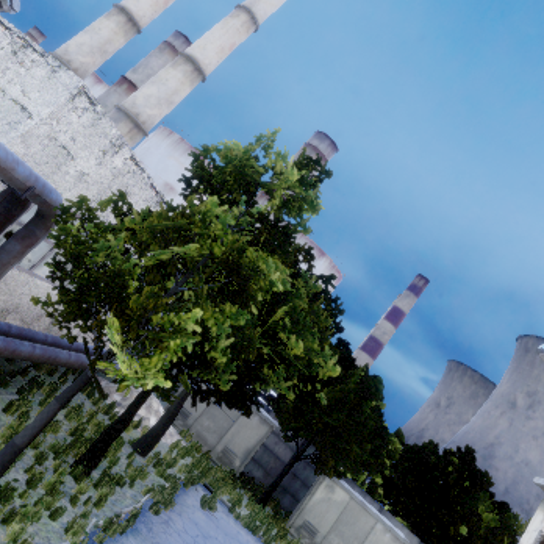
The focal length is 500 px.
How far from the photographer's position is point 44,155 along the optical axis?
48.8 feet

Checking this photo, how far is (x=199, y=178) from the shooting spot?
1194cm

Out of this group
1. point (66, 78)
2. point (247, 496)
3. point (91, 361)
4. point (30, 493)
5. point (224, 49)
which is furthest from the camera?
point (224, 49)

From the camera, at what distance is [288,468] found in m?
27.8

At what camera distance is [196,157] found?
12178mm

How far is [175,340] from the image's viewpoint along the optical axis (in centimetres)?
940

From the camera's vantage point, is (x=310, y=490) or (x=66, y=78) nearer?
(x=66, y=78)

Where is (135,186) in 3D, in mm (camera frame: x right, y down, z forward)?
(-5045, -3382, 19552)

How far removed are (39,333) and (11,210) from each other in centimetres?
706

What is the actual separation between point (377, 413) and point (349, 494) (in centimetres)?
780

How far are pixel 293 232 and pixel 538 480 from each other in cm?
2296

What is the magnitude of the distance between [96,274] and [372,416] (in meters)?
20.3

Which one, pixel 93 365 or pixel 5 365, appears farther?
pixel 5 365

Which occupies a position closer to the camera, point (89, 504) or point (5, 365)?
point (89, 504)

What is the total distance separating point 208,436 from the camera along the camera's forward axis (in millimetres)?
29146

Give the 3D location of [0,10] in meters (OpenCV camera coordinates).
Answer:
(-4.17, -4.13, 7.94)

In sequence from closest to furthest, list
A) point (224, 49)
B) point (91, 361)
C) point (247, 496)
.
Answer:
point (91, 361), point (247, 496), point (224, 49)

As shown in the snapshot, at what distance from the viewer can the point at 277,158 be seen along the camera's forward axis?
12.0 m

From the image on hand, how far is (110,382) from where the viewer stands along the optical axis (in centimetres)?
2745

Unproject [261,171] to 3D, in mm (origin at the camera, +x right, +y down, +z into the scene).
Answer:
(-178, -2481, 11899)

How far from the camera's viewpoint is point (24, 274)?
59.5 feet

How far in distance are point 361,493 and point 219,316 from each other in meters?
23.0

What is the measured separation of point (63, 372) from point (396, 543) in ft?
60.6
